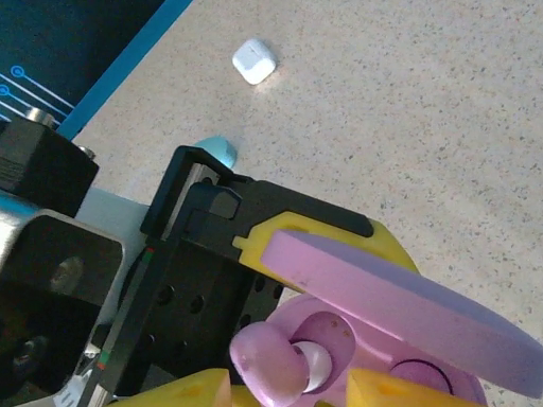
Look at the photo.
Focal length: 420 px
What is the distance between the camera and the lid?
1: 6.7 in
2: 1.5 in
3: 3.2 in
3
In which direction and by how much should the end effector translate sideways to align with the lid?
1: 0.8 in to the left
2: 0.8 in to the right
2
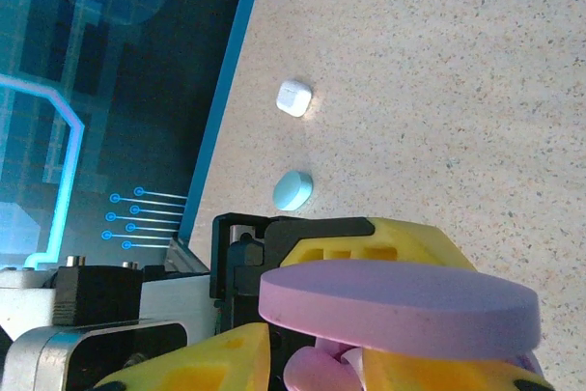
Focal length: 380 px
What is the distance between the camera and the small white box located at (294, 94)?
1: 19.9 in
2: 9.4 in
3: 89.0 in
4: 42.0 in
1
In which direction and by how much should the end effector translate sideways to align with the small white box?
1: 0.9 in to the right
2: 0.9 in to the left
2
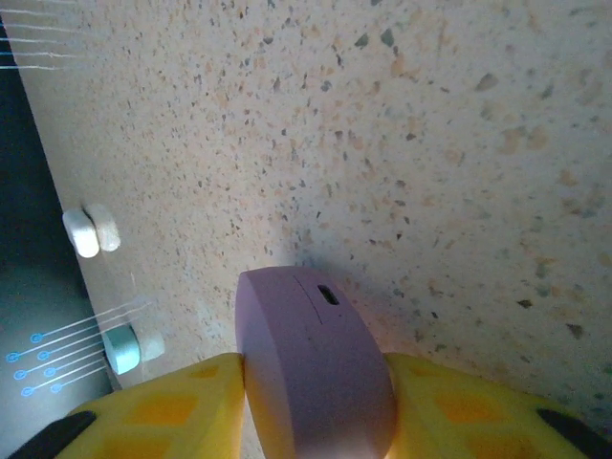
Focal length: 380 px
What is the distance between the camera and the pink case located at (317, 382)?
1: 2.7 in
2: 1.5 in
1
